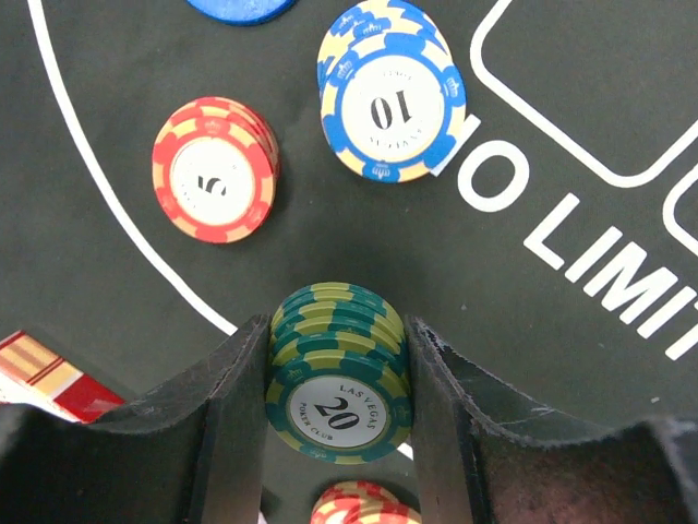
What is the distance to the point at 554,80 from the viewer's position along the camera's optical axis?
0.466 feet

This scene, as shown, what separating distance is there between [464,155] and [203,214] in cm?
8.6

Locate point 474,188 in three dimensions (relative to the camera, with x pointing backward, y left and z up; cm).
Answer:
(-15.5, -4.1, 2.4)

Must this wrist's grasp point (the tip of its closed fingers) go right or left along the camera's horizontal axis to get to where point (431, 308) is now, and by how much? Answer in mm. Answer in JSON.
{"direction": "right", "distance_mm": 33}

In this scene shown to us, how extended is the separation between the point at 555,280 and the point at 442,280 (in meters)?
0.038

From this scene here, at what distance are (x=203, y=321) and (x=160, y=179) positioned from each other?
0.061 meters

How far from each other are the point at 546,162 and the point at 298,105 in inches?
3.20

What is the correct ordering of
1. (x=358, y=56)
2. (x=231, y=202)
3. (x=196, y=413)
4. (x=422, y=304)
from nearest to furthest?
1. (x=196, y=413)
2. (x=358, y=56)
3. (x=231, y=202)
4. (x=422, y=304)

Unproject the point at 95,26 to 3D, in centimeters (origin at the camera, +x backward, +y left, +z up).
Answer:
(-15.3, 8.3, 7.7)

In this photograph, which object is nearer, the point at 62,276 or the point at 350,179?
the point at 350,179

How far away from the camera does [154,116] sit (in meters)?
0.160

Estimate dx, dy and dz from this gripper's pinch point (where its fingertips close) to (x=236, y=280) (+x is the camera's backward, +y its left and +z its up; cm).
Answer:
(-2.9, 3.9, 2.1)

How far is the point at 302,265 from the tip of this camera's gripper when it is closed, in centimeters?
3.8

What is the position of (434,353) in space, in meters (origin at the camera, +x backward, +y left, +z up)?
(-0.112, -0.020, -0.022)

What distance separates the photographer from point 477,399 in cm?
8.4

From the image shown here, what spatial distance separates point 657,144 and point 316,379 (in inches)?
4.86

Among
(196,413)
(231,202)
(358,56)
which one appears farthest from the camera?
(231,202)

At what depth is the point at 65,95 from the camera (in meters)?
0.162

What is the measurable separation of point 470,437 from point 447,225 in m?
0.095

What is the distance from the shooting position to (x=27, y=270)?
18.7cm

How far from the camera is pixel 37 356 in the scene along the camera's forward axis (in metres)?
0.193

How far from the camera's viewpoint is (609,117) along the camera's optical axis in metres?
0.143

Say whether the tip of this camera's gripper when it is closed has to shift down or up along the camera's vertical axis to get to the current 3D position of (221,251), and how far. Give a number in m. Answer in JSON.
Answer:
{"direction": "up", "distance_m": 0.032}

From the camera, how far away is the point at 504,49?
0.141 m

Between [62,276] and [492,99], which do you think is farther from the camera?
[62,276]

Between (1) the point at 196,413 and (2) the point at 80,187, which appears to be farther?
(2) the point at 80,187

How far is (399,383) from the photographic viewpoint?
124 mm
